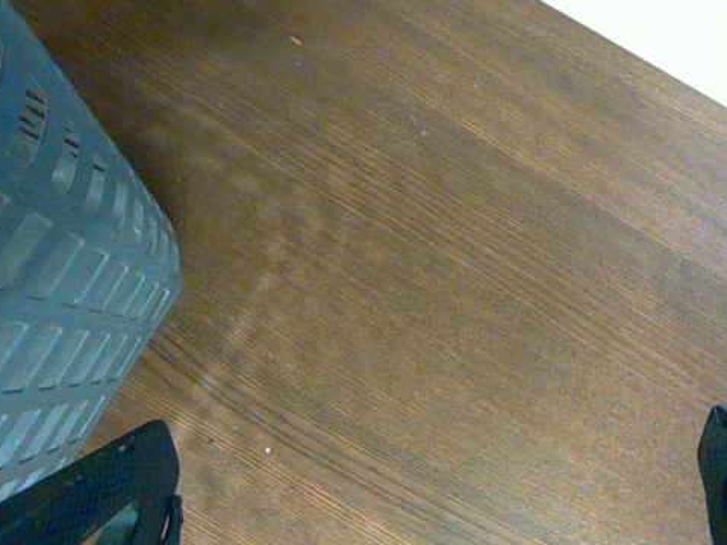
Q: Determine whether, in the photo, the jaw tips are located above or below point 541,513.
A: The jaw tips appear above point 541,513 in the photo.
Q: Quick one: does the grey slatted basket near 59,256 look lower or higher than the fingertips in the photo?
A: The grey slatted basket near 59,256 is higher in the photo.
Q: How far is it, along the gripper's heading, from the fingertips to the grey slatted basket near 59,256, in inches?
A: Estimated 3.7 inches.
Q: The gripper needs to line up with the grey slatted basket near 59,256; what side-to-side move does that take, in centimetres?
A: Roughly 13.5 centimetres left.
